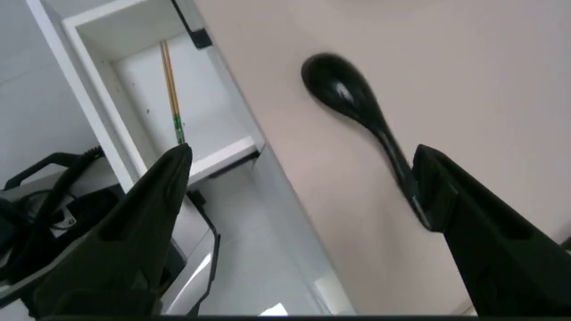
Based on this photo, what's the distance between the black spoon located at (365, 116) and pixel (17, 94)? Round it.
114 cm
How far is pixel (543, 187) beyond the black spoon located at (365, 116) as seen from the camera? Round it.
5 cm
distance from camera to pixel (17, 94)? Round it.
90 cm
please estimate depth for pixel (255, 286)
Round it.
94 cm
Estimate the true distance between pixel (360, 160) and pixel (349, 280). Round it.
9 cm
Checking: how far is pixel (360, 160) from my camera right now? Round it.
23 cm
Which is closer to where the photo was taken from, pixel (277, 260) or pixel (319, 186)?
Pixel (319, 186)
Let me know the depth of pixel (349, 280). Round it.
21 cm
